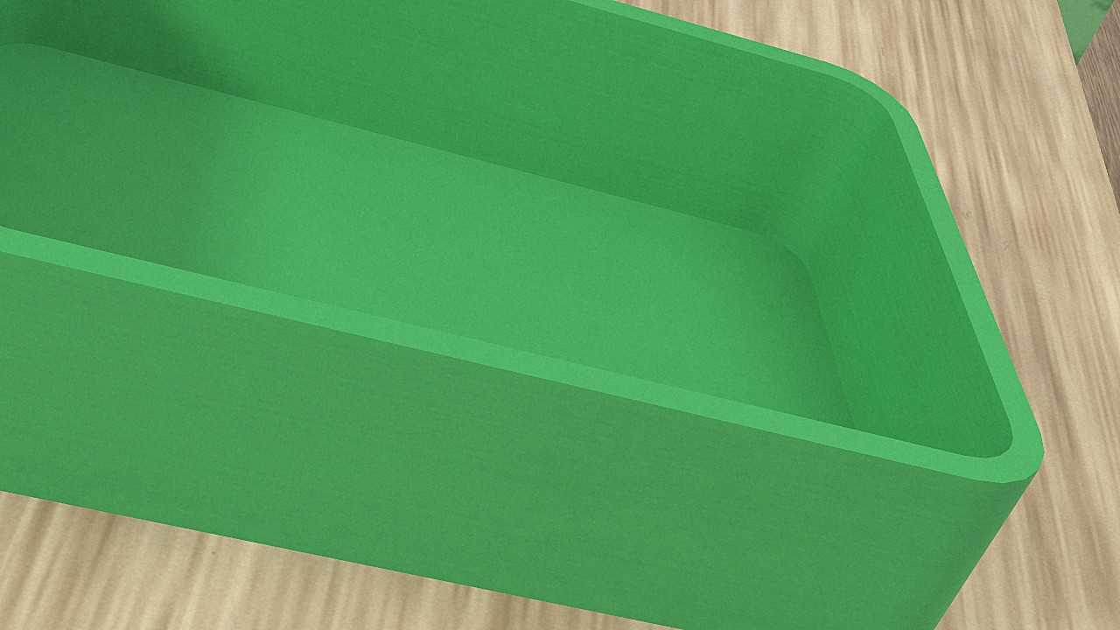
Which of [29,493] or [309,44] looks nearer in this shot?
[29,493]

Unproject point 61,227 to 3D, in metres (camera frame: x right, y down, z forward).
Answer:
(-0.088, -0.016, 0.363)

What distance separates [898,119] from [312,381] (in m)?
0.16

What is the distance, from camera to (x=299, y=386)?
30.4 cm

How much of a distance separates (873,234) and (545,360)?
125 mm

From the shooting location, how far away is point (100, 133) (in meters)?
0.39

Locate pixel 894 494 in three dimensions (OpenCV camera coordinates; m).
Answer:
(0.053, 0.029, 0.327)

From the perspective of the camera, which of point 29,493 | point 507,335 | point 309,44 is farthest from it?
point 309,44

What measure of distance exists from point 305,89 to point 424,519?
0.13 metres

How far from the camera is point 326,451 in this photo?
1.023 feet

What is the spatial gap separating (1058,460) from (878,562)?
0.10 meters

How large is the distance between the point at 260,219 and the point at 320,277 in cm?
1.8

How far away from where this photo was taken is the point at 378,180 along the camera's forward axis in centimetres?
41.0

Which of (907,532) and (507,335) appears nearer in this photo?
(907,532)

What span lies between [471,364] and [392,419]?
1.6 cm

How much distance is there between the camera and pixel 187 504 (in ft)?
1.04

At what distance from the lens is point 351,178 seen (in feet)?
1.34

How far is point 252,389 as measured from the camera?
30.4 centimetres

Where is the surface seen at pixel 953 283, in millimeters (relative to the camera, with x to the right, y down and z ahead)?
(72, -6, 375)

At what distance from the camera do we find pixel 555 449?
0.32m

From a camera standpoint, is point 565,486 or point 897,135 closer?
point 565,486

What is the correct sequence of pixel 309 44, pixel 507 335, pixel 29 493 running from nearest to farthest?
pixel 29 493
pixel 507 335
pixel 309 44

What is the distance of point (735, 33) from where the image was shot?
1.739ft
